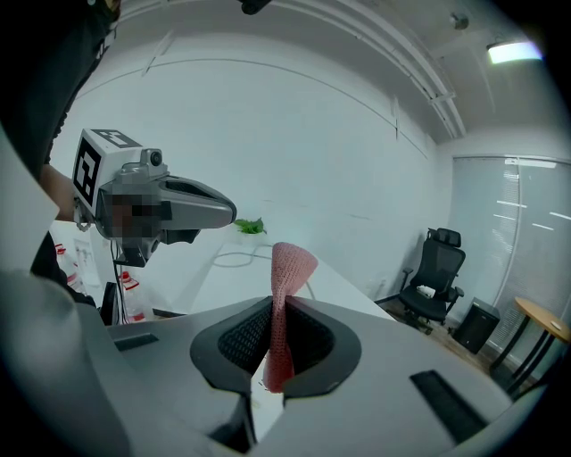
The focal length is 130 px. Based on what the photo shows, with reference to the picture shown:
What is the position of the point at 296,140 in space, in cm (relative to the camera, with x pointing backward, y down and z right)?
(-84.7, -62.3, 7.8)

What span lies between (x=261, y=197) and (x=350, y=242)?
853mm

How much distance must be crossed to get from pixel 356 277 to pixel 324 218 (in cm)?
77.2

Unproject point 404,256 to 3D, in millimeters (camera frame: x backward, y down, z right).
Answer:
(-1499, 374, 1645)

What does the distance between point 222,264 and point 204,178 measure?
0.56 m

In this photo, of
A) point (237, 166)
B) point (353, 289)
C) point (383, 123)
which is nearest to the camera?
point (353, 289)

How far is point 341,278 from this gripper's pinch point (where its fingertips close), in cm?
60.1

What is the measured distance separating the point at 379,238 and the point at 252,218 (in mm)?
1276

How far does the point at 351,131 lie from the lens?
3.062 feet

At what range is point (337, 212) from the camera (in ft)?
3.45

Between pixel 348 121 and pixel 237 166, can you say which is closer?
pixel 237 166

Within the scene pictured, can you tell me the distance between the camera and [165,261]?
76.4 cm

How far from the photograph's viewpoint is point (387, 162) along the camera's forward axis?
109.9cm

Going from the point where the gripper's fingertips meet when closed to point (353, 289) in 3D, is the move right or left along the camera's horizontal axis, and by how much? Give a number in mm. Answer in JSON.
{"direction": "right", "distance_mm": 301}

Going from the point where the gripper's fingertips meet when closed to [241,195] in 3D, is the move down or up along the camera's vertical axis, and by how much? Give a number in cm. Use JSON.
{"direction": "up", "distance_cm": 27.0}

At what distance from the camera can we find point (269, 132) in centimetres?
79.0

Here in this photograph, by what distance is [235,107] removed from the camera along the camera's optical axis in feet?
2.26

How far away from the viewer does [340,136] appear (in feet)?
3.01

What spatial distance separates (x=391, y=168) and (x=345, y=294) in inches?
55.10

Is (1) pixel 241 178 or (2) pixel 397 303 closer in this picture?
(1) pixel 241 178

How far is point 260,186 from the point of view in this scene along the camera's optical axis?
2.814 ft

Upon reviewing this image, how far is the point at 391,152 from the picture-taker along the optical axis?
3.577ft

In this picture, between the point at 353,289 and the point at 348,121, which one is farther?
the point at 348,121

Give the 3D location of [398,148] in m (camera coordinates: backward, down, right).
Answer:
(-1.109, -0.898, 1.250)

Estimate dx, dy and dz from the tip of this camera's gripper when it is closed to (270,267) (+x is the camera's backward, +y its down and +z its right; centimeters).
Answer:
(-52.6, 12.8, -6.3)

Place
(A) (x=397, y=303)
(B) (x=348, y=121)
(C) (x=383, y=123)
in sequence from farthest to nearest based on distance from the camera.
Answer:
1. (A) (x=397, y=303)
2. (C) (x=383, y=123)
3. (B) (x=348, y=121)

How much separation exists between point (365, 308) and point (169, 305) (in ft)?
4.41
